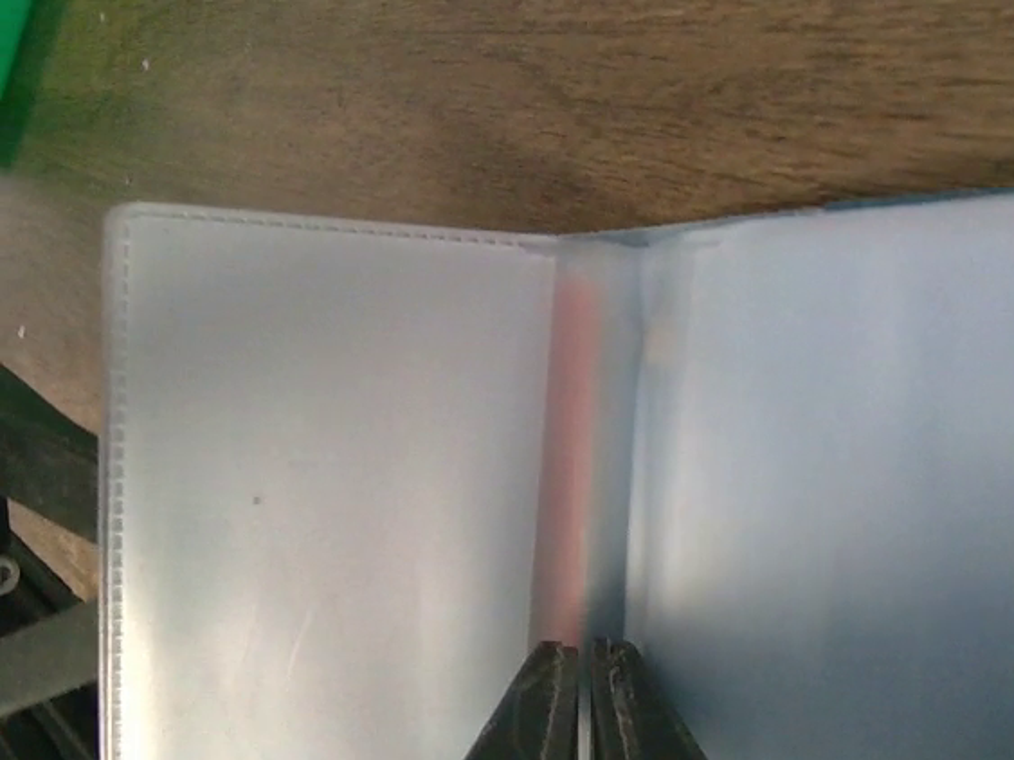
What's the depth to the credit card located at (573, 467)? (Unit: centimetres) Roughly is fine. The credit card located at (573, 467) sits 9 cm from the camera.
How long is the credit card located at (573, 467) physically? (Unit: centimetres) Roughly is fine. The estimated length of the credit card located at (573, 467) is 5 cm.
